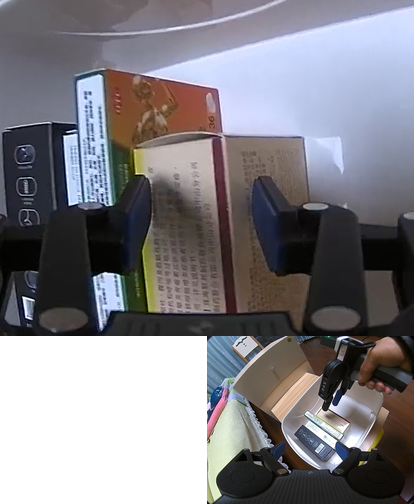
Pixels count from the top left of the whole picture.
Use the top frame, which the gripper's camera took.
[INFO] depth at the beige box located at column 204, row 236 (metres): 0.18
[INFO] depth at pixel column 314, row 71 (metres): 0.23
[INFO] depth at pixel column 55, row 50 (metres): 0.24
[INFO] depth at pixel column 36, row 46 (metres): 0.23
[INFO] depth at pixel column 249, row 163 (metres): 0.19
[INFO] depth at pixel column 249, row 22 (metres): 0.22
